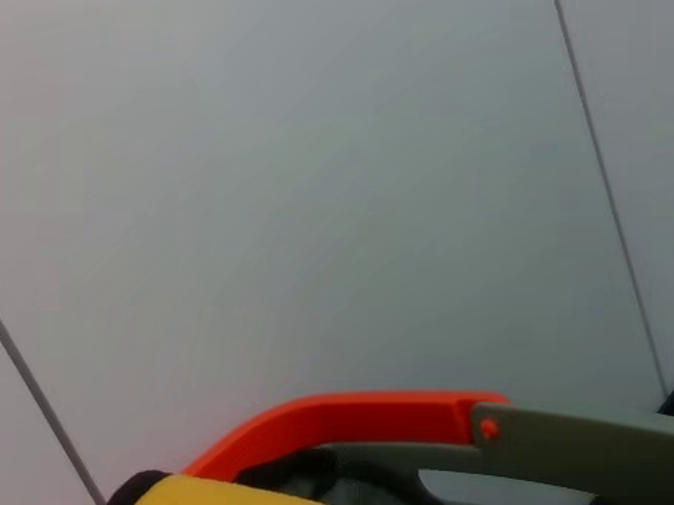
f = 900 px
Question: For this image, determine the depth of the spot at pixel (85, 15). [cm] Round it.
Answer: 40 cm from the camera.

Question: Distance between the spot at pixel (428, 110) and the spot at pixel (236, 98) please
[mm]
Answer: Looks like 131 mm.

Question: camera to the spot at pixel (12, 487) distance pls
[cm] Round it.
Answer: That's 38 cm.

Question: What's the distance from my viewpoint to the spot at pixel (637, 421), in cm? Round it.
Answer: I'd say 33 cm.

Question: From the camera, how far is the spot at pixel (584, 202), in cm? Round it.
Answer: Maybe 62 cm.

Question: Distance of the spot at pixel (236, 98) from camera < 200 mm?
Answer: No.

